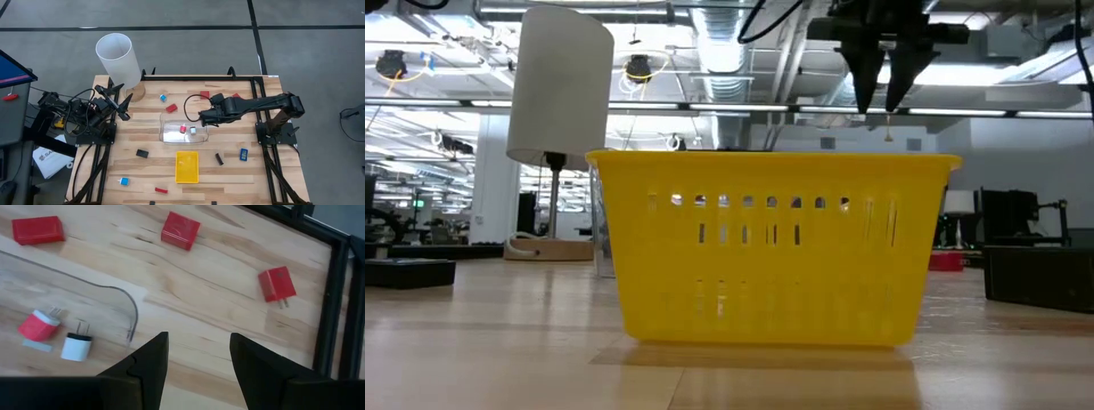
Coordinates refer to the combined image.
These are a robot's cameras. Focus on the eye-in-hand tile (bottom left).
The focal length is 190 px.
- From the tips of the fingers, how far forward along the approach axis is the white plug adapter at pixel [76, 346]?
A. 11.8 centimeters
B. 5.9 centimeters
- A
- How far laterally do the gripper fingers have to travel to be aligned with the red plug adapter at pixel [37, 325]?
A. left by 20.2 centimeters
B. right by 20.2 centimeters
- A
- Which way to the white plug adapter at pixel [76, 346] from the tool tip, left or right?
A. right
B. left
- B
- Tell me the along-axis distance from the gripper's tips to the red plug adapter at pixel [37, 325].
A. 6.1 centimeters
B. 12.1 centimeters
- B
